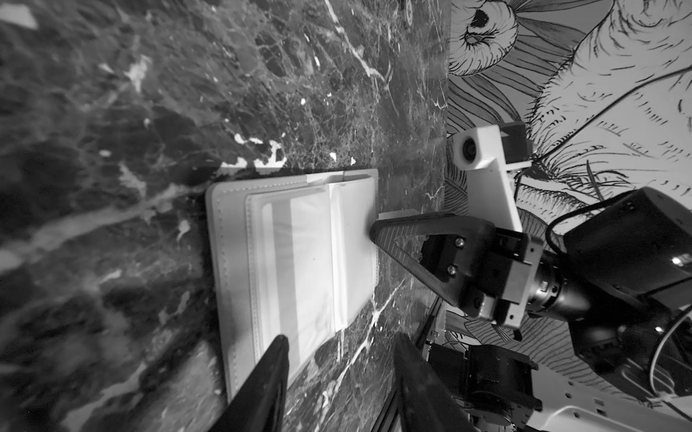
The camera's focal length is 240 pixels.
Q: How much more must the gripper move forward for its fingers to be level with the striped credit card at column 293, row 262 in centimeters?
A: 3.8
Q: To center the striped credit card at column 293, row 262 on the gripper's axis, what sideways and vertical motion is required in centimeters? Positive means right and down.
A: [-2.2, -1.0]
